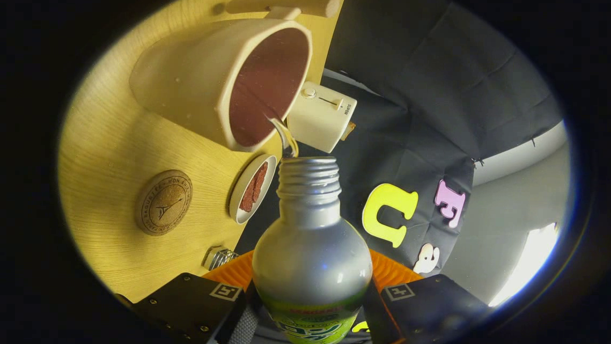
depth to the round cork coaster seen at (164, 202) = 16.8 centimeters
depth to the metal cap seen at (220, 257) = 32.3 centimeters
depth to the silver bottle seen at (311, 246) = 7.2 centimeters
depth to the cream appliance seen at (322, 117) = 38.8 centimeters
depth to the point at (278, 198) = 67.1 centimeters
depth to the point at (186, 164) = 20.0 centimeters
